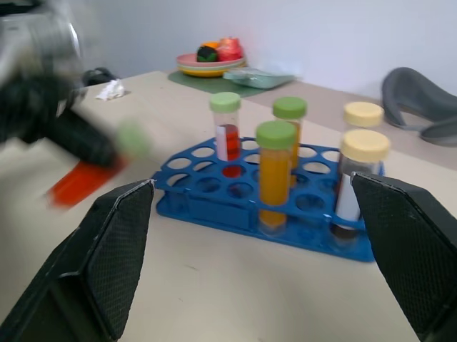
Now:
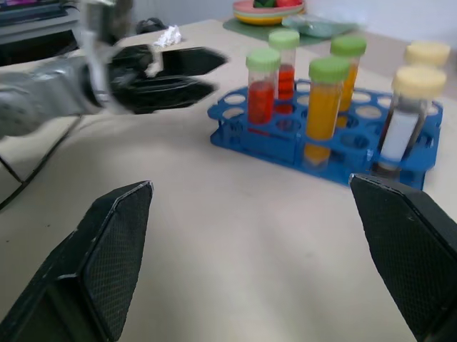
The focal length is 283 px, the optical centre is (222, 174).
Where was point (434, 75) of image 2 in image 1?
[378, 140]
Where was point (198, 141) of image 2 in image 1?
hidden
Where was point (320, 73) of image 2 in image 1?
[268, 140]
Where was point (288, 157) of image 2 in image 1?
[243, 224]
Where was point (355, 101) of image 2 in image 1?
[301, 156]
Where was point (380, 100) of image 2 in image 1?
[325, 153]
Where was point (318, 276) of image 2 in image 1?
out of view
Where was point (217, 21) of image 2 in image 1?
[162, 72]
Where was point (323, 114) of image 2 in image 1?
[274, 179]
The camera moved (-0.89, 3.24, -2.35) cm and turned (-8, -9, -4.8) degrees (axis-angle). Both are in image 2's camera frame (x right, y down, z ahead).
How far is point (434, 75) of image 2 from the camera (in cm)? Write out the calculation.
In image 1: (378, 140)
Lens distortion: too large to triangulate
Depth by eye ≈ 20.4 cm
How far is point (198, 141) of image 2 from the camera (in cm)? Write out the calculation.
In image 1: hidden, so can't triangulate
Depth by eye ≈ 36.5 cm
